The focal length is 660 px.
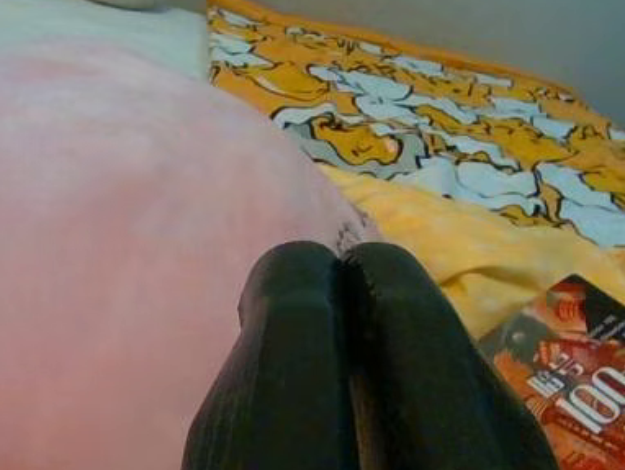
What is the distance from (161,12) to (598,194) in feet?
2.52

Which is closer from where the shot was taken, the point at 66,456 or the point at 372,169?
the point at 66,456

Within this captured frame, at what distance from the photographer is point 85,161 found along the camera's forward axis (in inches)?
8.20

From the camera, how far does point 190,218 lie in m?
0.21

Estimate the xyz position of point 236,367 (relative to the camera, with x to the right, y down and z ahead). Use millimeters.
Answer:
(-8, 14, 72)

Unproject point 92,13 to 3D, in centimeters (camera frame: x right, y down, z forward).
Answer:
(-33.9, -34.1, 97.7)

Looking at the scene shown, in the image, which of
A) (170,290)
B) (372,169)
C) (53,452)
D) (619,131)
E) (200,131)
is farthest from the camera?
(619,131)

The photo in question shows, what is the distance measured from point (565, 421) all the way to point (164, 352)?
0.851ft

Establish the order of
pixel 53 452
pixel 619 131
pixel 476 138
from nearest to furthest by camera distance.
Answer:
pixel 53 452 < pixel 476 138 < pixel 619 131

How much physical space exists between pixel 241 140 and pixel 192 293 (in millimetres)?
108

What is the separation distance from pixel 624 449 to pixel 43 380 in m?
0.30

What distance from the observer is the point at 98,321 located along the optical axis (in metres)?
0.16

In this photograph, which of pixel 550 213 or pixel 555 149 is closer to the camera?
pixel 550 213

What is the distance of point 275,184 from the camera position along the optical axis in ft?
0.86

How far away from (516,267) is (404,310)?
0.37 m

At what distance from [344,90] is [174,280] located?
77.2 cm

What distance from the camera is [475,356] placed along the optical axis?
0.238ft

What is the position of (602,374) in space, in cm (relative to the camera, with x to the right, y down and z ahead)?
(16.2, 7.7, 37.3)

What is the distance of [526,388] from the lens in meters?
0.37

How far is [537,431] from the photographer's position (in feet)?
0.22

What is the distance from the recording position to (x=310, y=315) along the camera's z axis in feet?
0.25

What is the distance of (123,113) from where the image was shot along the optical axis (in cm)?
24.5

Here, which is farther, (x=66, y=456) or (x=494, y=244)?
(x=494, y=244)
